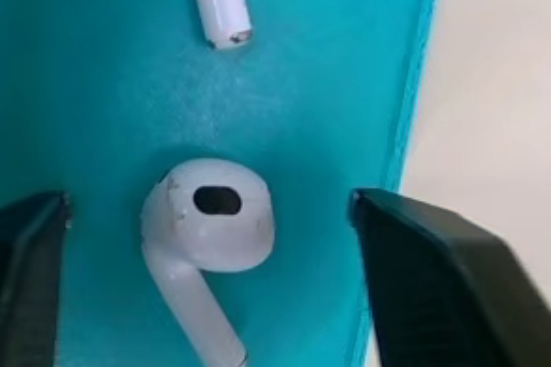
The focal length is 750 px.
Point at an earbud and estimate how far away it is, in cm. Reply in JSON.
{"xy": [204, 228], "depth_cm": 10.1}
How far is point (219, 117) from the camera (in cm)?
11.3
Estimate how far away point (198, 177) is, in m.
0.104
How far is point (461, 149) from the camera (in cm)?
12.4
